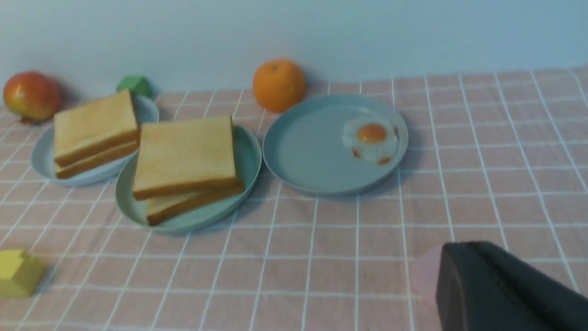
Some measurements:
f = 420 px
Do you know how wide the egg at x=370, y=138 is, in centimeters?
Something like 7.7 cm.
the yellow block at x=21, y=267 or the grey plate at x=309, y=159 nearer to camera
the yellow block
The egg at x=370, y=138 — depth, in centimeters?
53.2 cm, roughly.
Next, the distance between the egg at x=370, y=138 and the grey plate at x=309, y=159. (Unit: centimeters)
They're about 8.2 cm apart.
